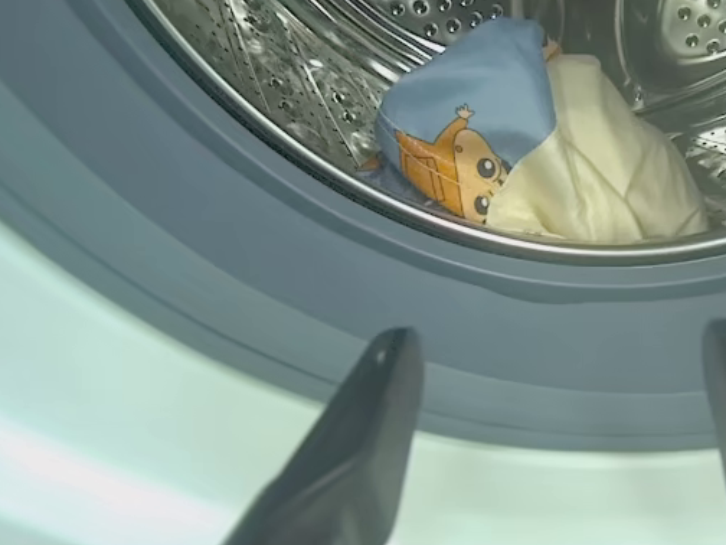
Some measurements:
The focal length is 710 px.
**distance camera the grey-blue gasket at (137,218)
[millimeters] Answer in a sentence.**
The grey-blue gasket at (137,218) has a depth from the camera of 174 mm.

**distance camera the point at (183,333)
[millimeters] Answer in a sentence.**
The point at (183,333) has a depth from the camera of 189 mm.

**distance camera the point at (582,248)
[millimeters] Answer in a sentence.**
The point at (582,248) has a depth from the camera of 255 mm.

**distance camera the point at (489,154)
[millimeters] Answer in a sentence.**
The point at (489,154) has a depth from the camera of 273 mm.

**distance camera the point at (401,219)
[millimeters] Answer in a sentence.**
The point at (401,219) has a depth from the camera of 252 mm.

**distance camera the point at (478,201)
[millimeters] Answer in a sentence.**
The point at (478,201) has a depth from the camera of 281 mm.

